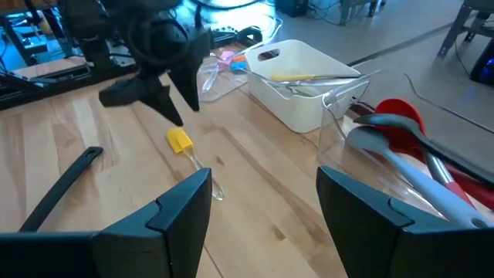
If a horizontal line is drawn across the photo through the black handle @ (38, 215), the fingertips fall above it.
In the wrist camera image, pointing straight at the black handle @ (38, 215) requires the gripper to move down.
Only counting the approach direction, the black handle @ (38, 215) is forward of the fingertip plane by 6.1 inches.
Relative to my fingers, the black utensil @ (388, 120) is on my right.
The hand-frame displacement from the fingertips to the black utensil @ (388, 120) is 7.4 inches right, 1.8 inches down and 9.3 inches forward.
